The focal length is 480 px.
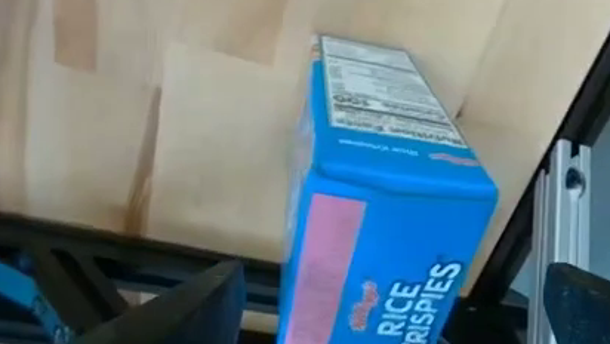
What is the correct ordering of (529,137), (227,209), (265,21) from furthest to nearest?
(227,209) > (529,137) > (265,21)

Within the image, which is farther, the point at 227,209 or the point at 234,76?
the point at 227,209

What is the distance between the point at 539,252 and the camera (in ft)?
0.736

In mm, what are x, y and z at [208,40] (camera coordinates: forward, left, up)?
(208, 40, 54)

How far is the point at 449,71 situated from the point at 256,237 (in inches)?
5.01

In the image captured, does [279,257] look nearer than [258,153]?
No

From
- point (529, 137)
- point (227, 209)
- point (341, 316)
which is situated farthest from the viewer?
point (227, 209)

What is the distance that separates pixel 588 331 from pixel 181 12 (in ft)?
0.602

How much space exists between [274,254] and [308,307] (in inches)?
5.67

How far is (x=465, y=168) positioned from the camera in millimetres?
109

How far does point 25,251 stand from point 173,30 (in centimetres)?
12.5

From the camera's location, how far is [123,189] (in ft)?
0.795

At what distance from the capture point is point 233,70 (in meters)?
0.214

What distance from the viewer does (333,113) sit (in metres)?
0.126

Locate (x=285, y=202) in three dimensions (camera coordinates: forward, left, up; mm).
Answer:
(244, 10, -16)

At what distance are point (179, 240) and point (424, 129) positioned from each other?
0.169 meters

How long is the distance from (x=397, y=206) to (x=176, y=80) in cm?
14.3

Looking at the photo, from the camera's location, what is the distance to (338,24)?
0.667 feet

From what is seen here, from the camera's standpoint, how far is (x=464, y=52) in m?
0.207

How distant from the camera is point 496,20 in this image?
0.200m

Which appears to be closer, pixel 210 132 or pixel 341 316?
pixel 341 316

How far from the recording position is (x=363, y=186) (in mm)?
102

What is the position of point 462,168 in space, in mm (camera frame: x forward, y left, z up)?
(109, -37, 1)
